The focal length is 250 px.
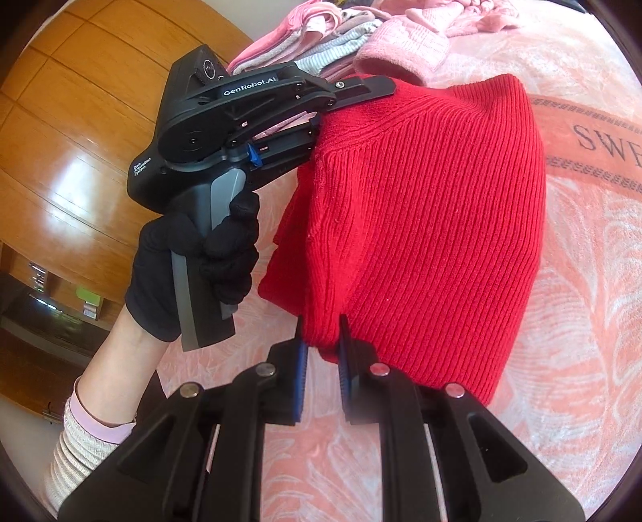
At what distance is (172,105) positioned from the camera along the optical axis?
0.296 feet

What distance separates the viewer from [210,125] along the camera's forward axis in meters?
0.099

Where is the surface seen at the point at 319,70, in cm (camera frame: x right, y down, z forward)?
(-0.4, -33.8, 33.5)

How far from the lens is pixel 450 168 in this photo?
10.6 centimetres

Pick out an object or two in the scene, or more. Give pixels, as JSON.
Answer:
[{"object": "pink bedspread", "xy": [581, 321]}, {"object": "red sweater", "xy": [433, 225]}]

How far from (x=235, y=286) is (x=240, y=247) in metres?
0.027

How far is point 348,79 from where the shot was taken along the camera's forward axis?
116mm

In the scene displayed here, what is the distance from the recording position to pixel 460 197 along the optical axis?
0.105m

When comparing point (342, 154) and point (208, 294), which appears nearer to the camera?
point (342, 154)

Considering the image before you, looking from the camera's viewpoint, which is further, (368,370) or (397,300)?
(397,300)

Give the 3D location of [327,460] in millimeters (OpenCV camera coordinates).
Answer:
(4, 179, 171)

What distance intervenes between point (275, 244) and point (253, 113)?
215 mm

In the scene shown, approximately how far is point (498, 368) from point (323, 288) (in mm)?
104

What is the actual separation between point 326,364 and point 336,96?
8.42 inches

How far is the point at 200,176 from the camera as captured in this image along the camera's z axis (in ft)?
0.420

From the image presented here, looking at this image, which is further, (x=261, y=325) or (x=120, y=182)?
(x=120, y=182)

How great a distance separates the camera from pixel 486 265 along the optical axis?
100mm

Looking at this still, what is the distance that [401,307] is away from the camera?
0.117 metres
